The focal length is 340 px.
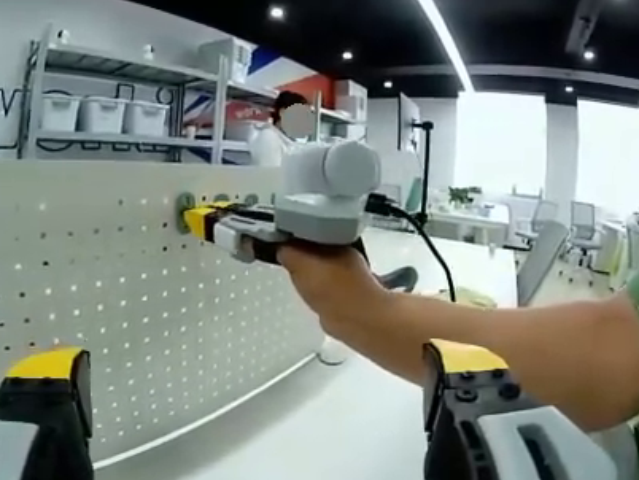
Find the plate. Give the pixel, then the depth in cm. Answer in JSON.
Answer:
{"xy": [51, 282], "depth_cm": 22.2}

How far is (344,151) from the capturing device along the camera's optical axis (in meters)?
0.217

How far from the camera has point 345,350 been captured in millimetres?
700

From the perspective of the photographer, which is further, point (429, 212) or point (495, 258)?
point (429, 212)

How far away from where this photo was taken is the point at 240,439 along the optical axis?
1.351 ft

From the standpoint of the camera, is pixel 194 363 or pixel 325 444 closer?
pixel 194 363

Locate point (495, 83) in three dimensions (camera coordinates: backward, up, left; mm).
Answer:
(-4943, 2570, -3284)

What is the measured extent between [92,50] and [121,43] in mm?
824

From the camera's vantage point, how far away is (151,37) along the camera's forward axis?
2.365 m

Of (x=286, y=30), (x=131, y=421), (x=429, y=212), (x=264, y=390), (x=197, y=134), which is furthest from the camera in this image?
(x=286, y=30)

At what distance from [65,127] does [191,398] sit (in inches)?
77.97

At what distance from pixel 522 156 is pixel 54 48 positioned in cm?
645.7

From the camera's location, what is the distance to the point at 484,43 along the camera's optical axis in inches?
140.99

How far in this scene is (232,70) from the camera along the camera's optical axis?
2645 mm

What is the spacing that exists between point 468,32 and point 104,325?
460.6cm

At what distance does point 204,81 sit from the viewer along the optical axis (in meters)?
2.557

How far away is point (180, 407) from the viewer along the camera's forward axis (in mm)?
386

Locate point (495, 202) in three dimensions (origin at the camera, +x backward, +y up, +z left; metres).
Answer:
(-5.444, 0.547, -3.195)
